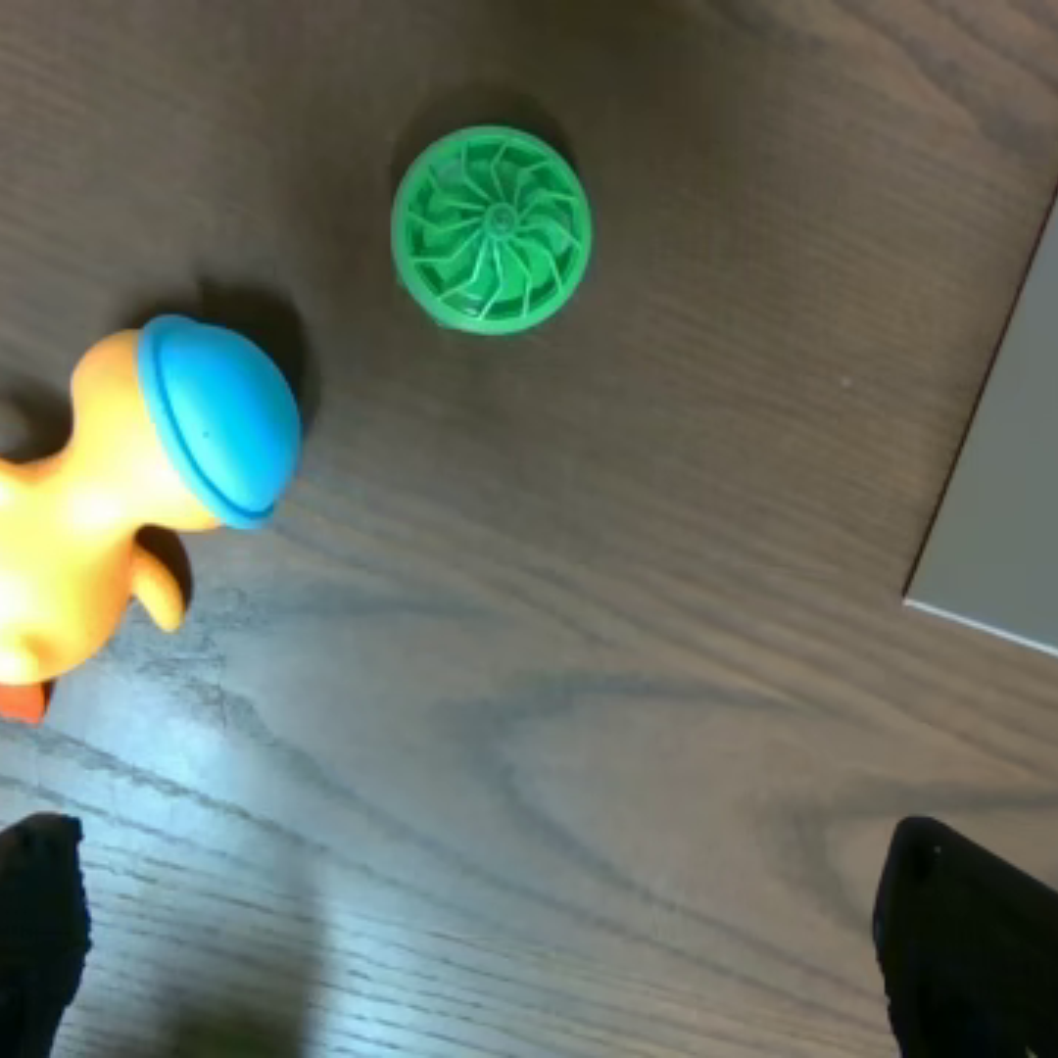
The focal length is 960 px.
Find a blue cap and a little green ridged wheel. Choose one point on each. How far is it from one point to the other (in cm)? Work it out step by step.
Blue cap: at (216, 392), depth ~ 21.6 cm
Little green ridged wheel: at (492, 224), depth ~ 23.8 cm
Offset in the image plane ~ 7.7 cm
Depth offset = 23.8 - 21.6 = 2.2 cm
Straight-line distance = sqrt(offset in the image plane**2 + depth offset**2) = sqrt(7.7**2 + 2.2**2) = 8.0 cm
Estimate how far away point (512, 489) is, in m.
0.28
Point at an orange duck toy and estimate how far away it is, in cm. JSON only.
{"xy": [177, 459], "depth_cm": 21.3}
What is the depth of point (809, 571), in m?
0.29
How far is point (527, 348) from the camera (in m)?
0.27
